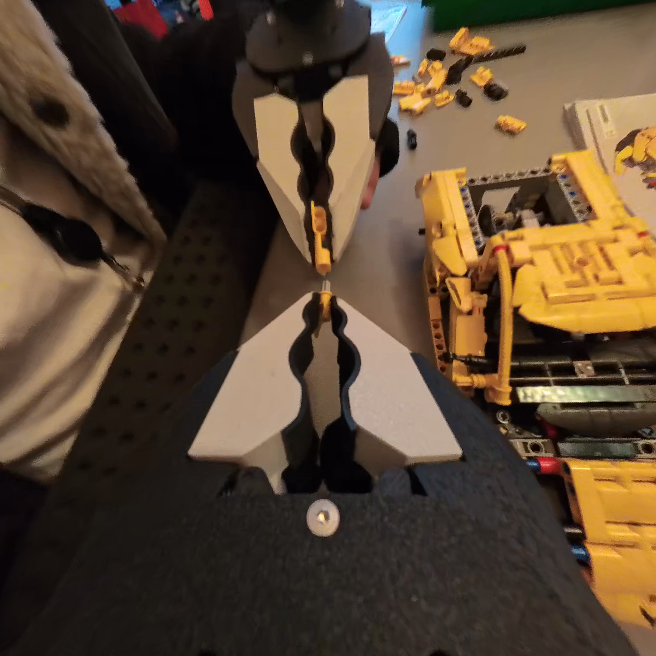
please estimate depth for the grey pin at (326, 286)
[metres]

0.151 metres or so.

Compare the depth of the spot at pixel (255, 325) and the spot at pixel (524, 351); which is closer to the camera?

The closer one is the spot at pixel (524, 351).

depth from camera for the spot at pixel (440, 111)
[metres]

It's about 0.305 metres away.

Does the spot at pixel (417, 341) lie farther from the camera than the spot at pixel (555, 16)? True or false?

False.

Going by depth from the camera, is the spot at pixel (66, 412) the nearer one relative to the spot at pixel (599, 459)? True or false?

False.

